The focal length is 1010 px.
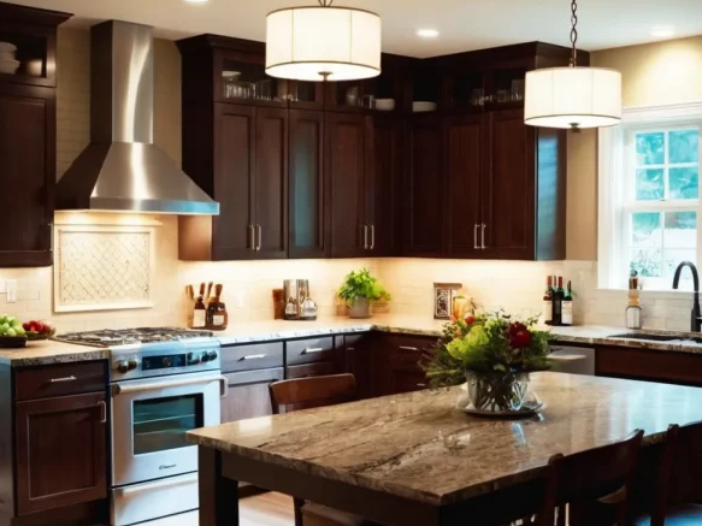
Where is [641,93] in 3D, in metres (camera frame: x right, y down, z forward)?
(1.79, -1.05, 6.17)

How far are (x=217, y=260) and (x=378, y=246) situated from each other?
1.35m

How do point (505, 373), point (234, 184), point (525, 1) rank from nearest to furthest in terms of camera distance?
1. point (505, 373)
2. point (525, 1)
3. point (234, 184)

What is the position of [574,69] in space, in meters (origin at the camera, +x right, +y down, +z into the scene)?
(0.79, -0.68, 3.53)

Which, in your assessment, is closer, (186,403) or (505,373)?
(505,373)

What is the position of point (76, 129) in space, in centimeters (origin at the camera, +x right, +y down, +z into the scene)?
(-159, -77, 588)

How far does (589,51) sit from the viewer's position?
6.43m

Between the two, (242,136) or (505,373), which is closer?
(505,373)

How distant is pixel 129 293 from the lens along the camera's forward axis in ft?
20.1

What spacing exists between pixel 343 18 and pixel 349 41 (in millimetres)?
71

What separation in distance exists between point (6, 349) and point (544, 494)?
11.3 ft

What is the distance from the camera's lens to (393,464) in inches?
108

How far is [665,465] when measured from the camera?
294cm

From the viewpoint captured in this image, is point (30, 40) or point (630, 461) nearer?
point (630, 461)

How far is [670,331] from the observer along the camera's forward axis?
5.93m

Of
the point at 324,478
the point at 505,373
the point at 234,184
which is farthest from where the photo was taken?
the point at 234,184

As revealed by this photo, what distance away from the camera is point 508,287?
267 inches

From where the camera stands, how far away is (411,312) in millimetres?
7358

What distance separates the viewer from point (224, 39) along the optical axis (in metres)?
6.15

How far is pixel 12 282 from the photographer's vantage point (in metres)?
5.61

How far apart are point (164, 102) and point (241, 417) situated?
6.52ft

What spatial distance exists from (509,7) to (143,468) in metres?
3.13

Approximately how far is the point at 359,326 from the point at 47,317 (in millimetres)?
1918
